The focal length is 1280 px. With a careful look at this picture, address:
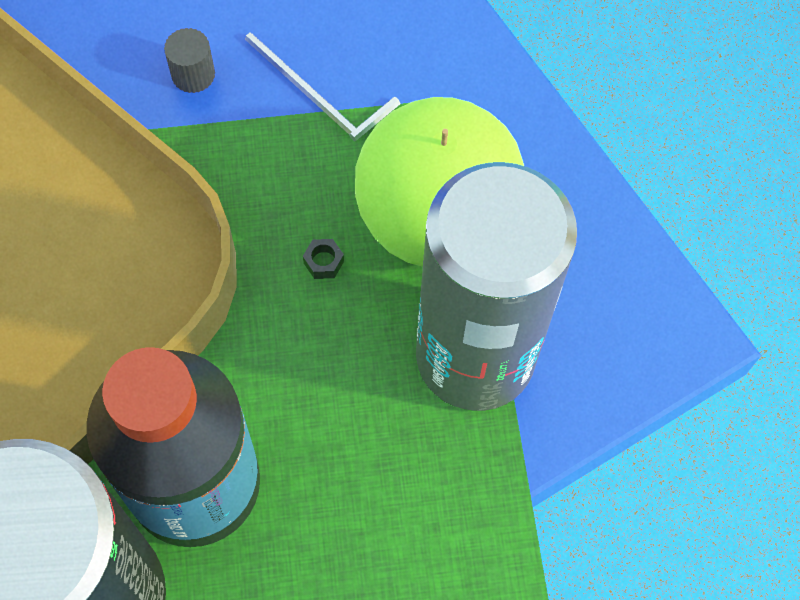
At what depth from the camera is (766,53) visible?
1.683m

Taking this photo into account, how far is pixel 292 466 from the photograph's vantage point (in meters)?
0.547

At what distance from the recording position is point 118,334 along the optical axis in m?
0.566

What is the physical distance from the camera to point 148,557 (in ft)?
1.592

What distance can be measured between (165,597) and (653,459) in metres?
1.022

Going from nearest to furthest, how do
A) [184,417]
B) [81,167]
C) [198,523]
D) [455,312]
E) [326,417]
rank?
[184,417] → [455,312] → [198,523] → [326,417] → [81,167]

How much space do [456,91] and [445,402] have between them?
0.528ft

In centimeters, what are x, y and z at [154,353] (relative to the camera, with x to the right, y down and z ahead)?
(-8.4, 1.8, 43.7)

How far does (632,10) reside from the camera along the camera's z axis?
1.706 metres

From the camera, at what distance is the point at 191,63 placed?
598 millimetres

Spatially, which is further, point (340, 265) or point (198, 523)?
point (340, 265)

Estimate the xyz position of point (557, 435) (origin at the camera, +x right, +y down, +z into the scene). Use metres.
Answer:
(0.068, 0.059, 0.555)

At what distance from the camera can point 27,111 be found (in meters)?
0.610

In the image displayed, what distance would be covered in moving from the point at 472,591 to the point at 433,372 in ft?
0.301

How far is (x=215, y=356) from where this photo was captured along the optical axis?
0.566m

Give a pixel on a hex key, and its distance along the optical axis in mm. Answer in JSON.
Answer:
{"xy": [318, 97], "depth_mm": 614}

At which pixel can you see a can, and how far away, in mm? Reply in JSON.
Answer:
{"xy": [491, 282], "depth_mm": 436}

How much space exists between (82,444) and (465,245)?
0.193 m

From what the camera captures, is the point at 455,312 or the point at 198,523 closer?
the point at 455,312
